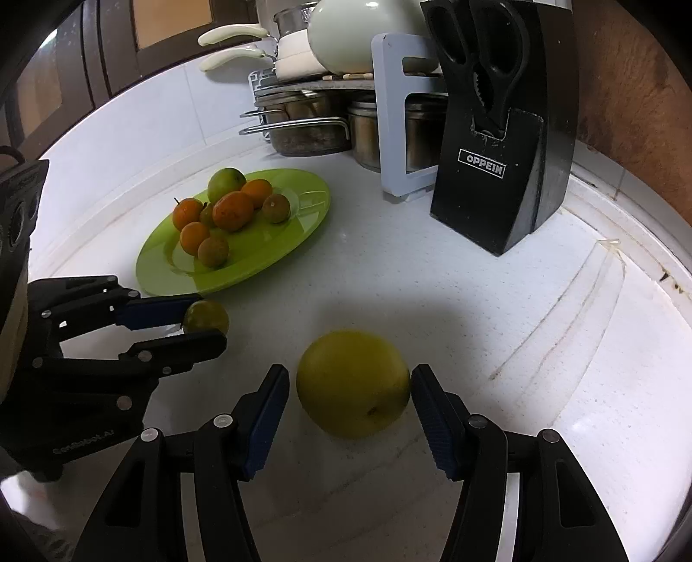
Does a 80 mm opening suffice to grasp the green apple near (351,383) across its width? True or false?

true

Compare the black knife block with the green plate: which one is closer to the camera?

the black knife block

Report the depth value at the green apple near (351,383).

95 mm

